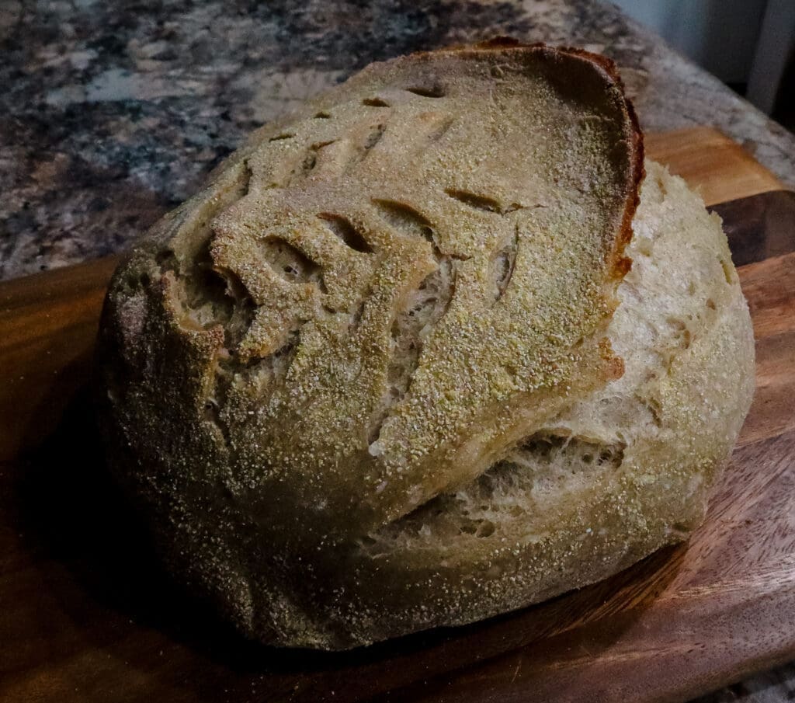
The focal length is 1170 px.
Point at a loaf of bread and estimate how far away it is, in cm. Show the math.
Position in the image: (426, 355)
Edges: (135, 498), (713, 216)
Size in the image = √((713 - 135)² + (498 - 216)²) = 643 px
True size ≈ 22.0 cm
Distance from the camera = focal length × true size / size in the image = 1170 × 22.0 / 643 = 40.0 cm
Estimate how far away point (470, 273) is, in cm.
39.3
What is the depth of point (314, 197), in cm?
42.1
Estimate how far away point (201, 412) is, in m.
0.393
